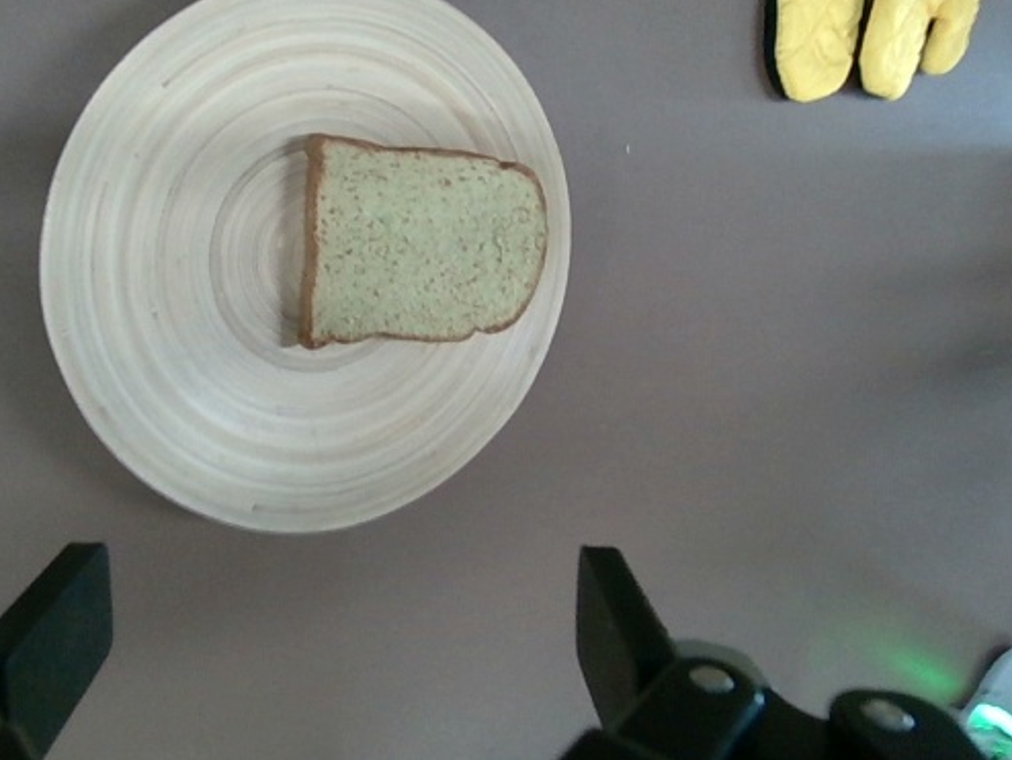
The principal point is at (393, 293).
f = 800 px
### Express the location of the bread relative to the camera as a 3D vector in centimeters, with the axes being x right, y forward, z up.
[1.8, 45.3, 3.1]

